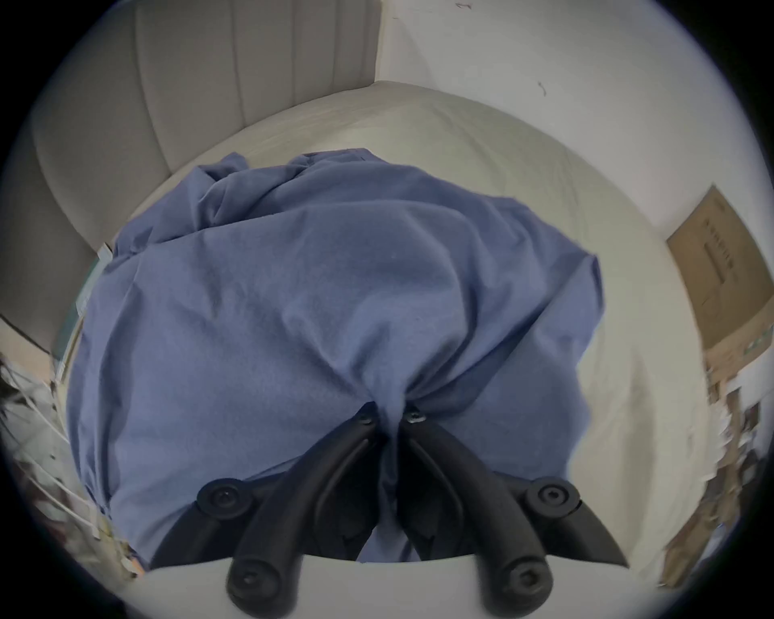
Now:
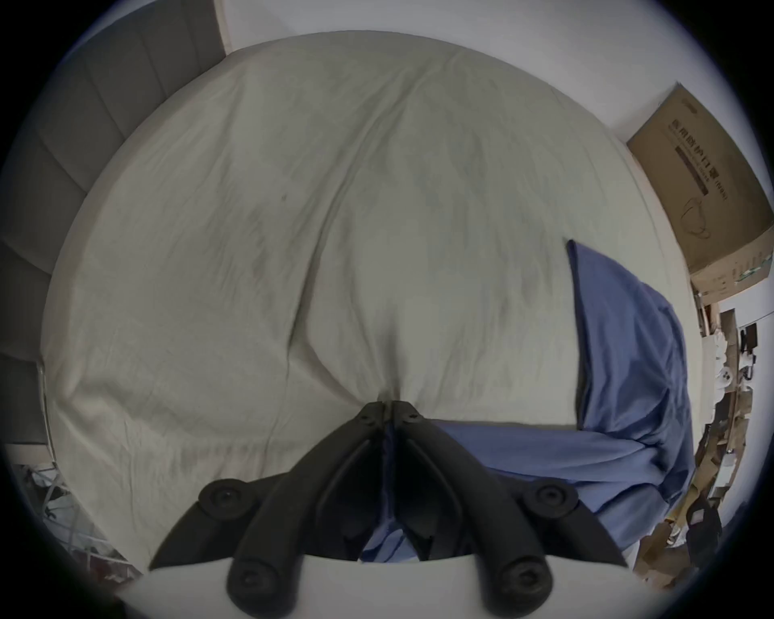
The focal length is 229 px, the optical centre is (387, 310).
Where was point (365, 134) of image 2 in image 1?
[577, 224]
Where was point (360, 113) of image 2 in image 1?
[566, 207]
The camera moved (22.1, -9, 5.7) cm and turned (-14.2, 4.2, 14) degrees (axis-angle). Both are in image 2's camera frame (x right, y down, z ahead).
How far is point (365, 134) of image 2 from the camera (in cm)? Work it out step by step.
Match in image 1: (577, 224)
Lens distortion: too large to triangulate
Estimated depth: about 14.8 cm
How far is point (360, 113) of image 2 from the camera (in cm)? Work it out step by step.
Match in image 1: (566, 207)
Lens distortion: too large to triangulate
Estimated depth: about 15.6 cm
